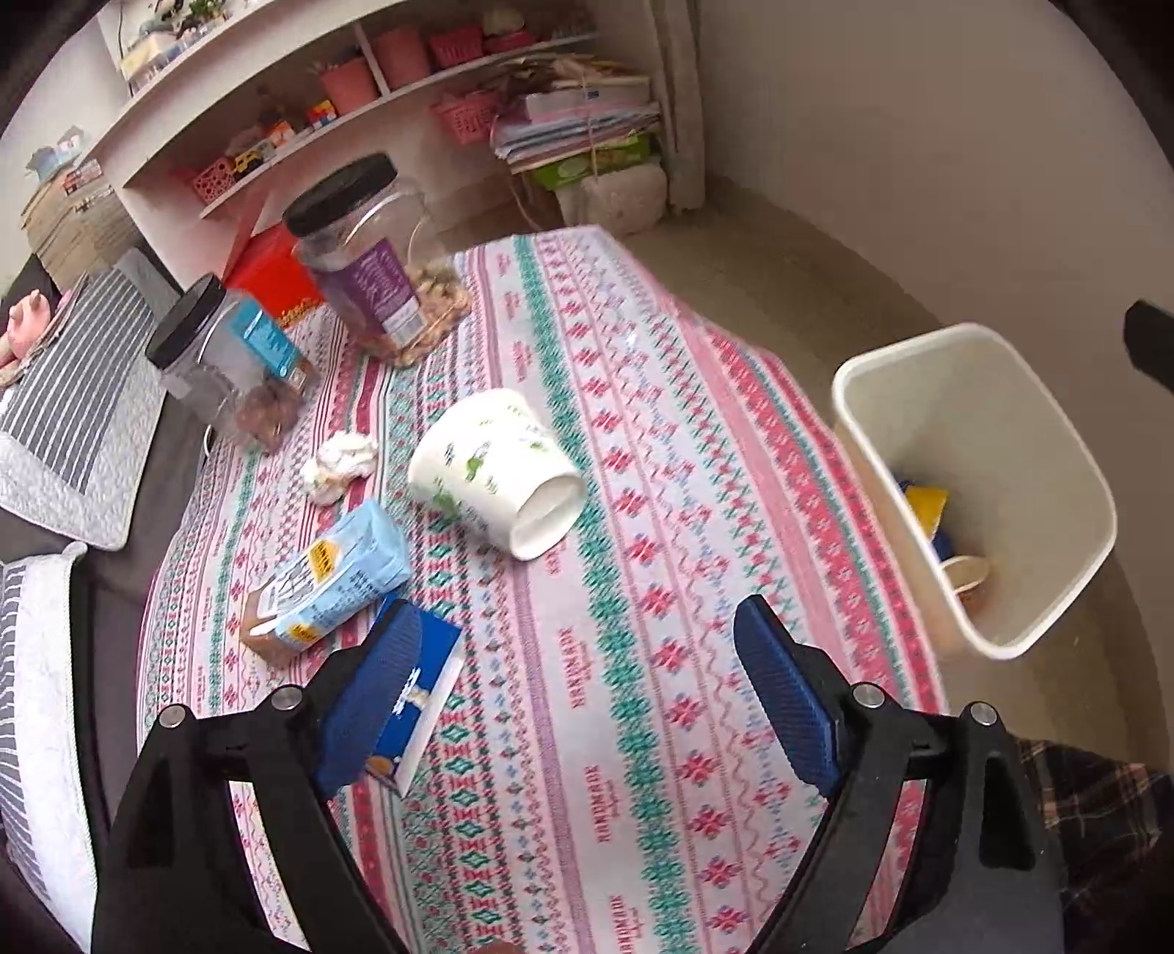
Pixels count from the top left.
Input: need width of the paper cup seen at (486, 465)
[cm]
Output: roughly 9.5 cm
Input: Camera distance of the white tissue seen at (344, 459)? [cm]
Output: roughly 28.7 cm
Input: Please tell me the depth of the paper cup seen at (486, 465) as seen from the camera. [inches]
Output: roughly 8.7 in
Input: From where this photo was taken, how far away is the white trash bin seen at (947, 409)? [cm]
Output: roughly 32.5 cm
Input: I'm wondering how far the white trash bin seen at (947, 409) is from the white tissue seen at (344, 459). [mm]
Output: roughly 526 mm
